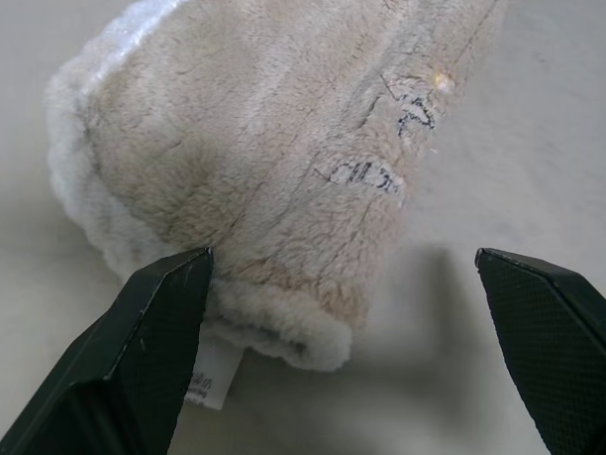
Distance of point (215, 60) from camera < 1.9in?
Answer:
No
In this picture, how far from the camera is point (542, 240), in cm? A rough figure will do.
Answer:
Estimated at 12cm.
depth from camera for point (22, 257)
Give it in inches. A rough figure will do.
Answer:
It's roughly 4in from the lens.
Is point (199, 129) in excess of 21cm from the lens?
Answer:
No
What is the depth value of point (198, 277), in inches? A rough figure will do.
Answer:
3in or so.
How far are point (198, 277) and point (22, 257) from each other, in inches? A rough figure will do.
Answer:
They're about 2in apart.
